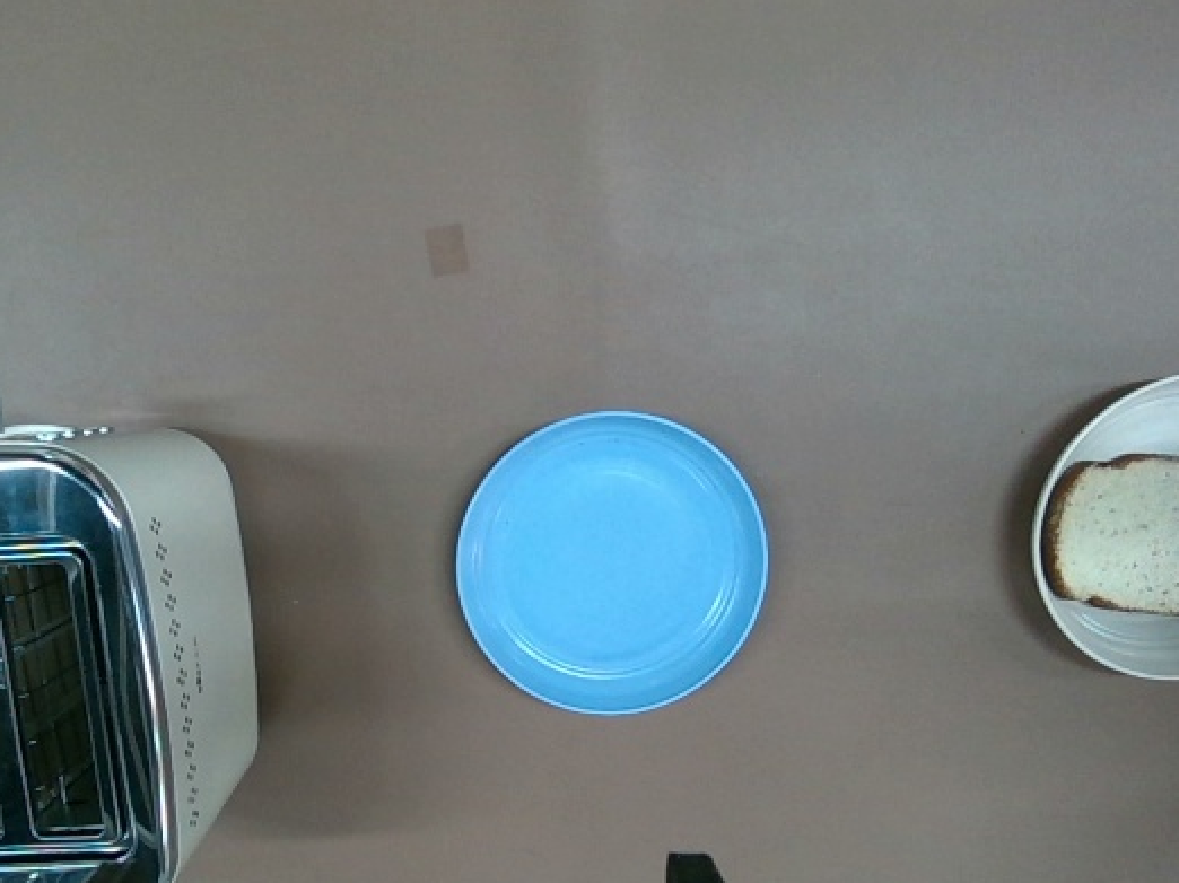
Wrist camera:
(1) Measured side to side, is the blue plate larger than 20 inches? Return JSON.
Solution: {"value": false}
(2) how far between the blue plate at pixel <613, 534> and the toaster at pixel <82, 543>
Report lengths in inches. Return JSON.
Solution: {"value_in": 12.7}
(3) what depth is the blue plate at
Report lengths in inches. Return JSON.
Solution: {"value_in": 22.5}
